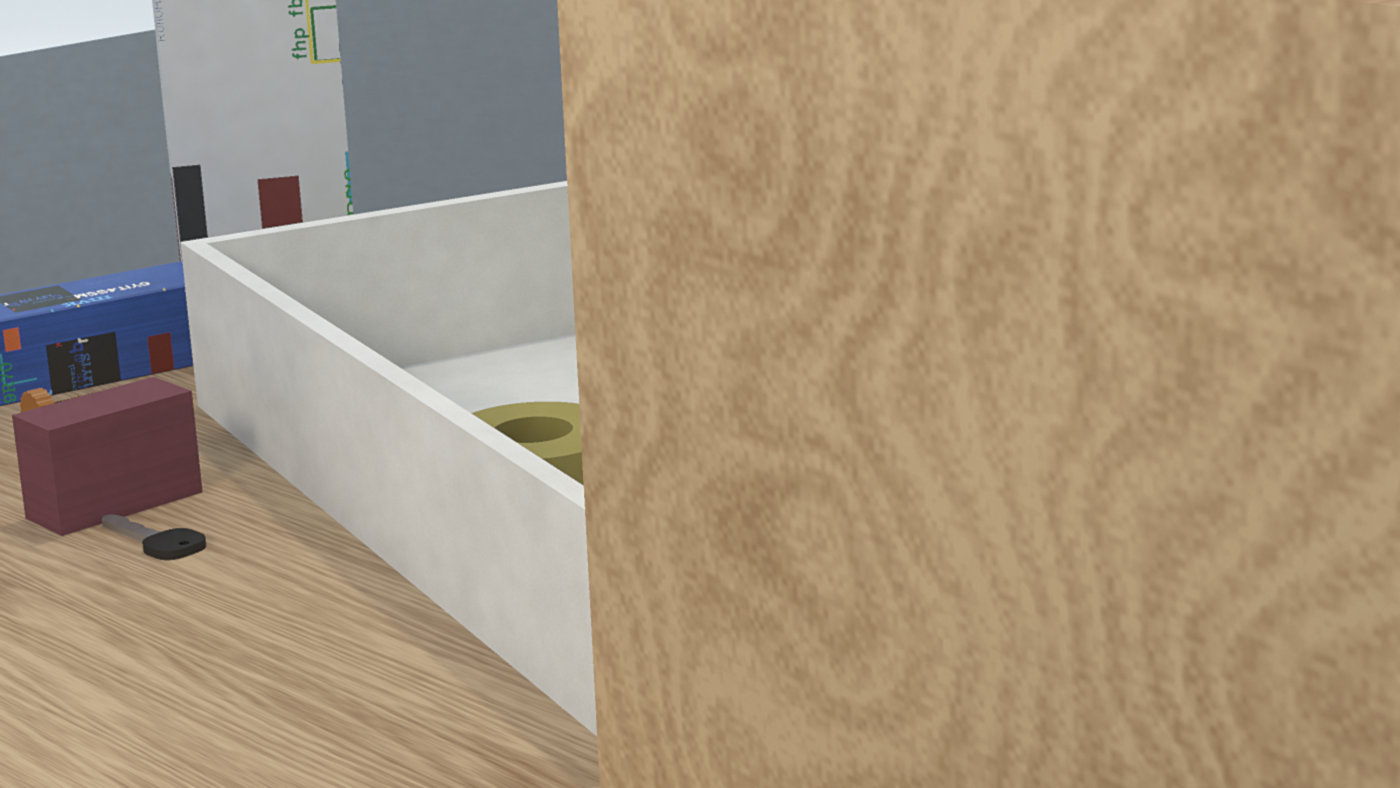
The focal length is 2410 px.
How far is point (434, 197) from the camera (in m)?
4.312
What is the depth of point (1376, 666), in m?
0.433
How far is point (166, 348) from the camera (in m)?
1.118
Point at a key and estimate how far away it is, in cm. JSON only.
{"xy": [159, 540], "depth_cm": 90.6}
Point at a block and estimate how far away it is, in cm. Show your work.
Location: (107, 454)
Edge pixels: (20, 480), (195, 432)
Apparent span = √((195 - 20)² + (480 - 432)²) = 181 px
True span ≈ 6.9 cm
Depth = focal length × true span / apparent span = 2410 × 6.9 / 181 = 91.9 cm
